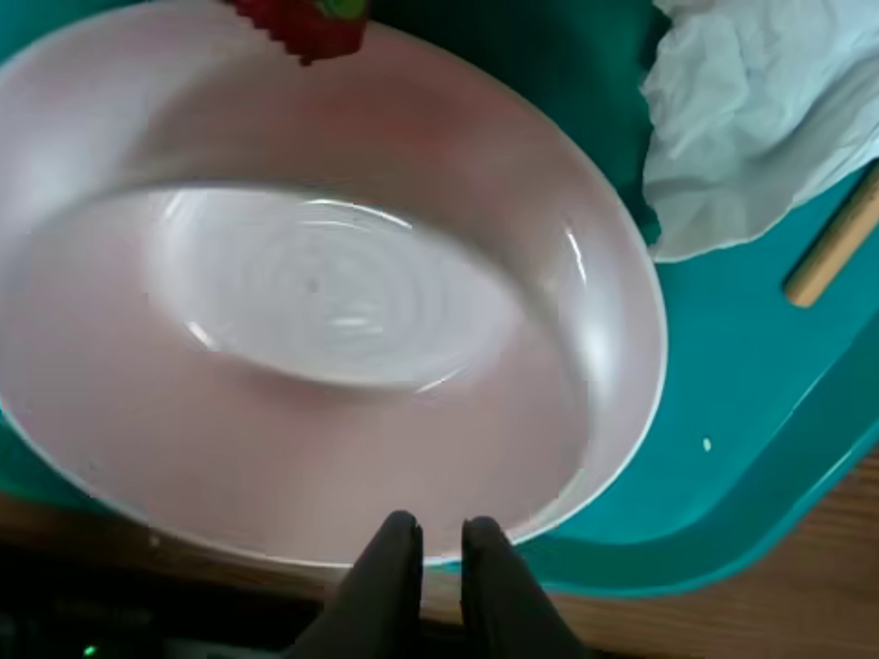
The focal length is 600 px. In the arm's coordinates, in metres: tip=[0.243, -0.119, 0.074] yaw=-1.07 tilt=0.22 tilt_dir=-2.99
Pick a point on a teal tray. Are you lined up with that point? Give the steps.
Teal tray: pixel (793, 383)
Going straight down, the gripper lands at: (462, 289)
Error right in the picture ~ 0.097 m
Error up in the picture ~ -0.030 m
Picture right, in the arm's axes = (cos(yaw), sin(yaw)) = (cos(-1.07), sin(-1.07)) = (0.480, -0.877)
Picture up, in the arm's axes = (-sin(yaw), cos(yaw)) = (0.877, 0.480)
Move = error right * picture right + error up * picture up = 0.097 * (0.480, -0.877) + (-0.030) * (0.877, 0.480) = (0.020, -0.099) m
Goal = tip + move = (0.243, -0.119) + (0.020, -0.099) = (0.263, -0.218) m
Length of the move = sqrt(0.020**2 + (-0.099)**2) = 0.101 m
Lined up (within 0.02 m)? 0.101 >= 0.02, so no
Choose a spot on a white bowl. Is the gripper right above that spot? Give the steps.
White bowl: pixel (271, 392)
Going straight down, the gripper lands at: (462, 289)
Error right in the picture ~ -0.055 m
Error up in the picture ~ -0.038 m
Picture right, in the arm's axes = (cos(yaw), sin(yaw)) = (cos(-1.07), sin(-1.07)) = (0.480, -0.877)
Picture up, in the arm's axes = (-sin(yaw), cos(yaw)) = (0.877, 0.480)
Move = error right * picture right + error up * picture up = -0.055 * (0.480, -0.877) + (-0.038) * (0.877, 0.480) = (-0.060, 0.030) m
Goal = tip + move = (0.243, -0.119) + (-0.060, 0.030) = (0.183, -0.089) m
Length of the move = sqrt((-0.060)**2 + 0.030**2) = 0.067 m
Lined up (within 0.02 m)? 0.067 >= 0.02, so no
